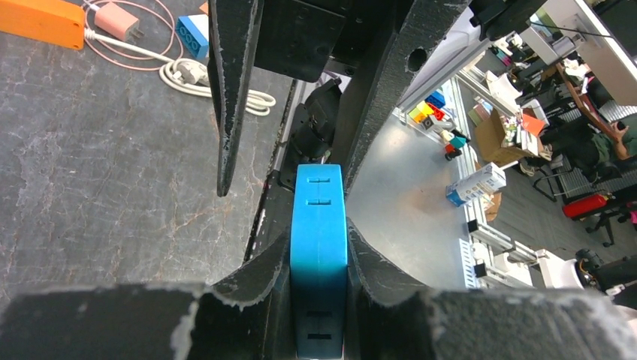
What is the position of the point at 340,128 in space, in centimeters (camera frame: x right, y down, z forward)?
(0.9, -2.7, 16.6)

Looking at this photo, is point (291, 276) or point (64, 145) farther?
point (64, 145)

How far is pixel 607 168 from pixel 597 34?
10.591ft

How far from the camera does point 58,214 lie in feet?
1.139

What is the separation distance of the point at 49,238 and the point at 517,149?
3135 millimetres

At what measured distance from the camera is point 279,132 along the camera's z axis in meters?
0.598

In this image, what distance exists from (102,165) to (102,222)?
0.243 feet

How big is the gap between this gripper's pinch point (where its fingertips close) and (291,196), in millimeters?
389

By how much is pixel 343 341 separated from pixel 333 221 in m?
0.037

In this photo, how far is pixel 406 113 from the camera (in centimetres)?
86.9

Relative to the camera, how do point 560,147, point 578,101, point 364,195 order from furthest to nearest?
point 560,147 > point 578,101 > point 364,195

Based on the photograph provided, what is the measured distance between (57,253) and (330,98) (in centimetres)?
37.7

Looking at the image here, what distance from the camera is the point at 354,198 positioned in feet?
2.010

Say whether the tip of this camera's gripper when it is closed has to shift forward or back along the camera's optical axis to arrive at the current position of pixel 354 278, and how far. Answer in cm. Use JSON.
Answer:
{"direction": "back", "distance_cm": 6.8}

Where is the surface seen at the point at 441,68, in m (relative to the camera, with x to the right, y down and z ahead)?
(0.267, -0.255, 0.733)

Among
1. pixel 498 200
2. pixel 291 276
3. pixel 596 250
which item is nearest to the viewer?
pixel 291 276

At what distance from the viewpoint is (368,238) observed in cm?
58.5

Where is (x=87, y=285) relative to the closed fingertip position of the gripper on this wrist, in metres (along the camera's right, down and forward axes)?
(-0.243, 0.090, 0.184)

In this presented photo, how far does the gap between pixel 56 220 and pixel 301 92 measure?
0.466 metres

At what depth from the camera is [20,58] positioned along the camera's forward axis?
0.399 m

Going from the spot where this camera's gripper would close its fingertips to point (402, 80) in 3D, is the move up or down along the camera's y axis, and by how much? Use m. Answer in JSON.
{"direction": "up", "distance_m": 0.060}

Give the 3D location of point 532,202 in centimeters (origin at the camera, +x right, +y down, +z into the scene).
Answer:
(206.9, 21.8, 319.8)

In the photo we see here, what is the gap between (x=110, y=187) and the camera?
388 millimetres

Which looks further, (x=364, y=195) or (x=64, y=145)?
(x=364, y=195)

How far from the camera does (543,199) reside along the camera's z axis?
11.170 feet

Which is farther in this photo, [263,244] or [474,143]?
[474,143]

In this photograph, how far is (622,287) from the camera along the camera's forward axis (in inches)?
30.32
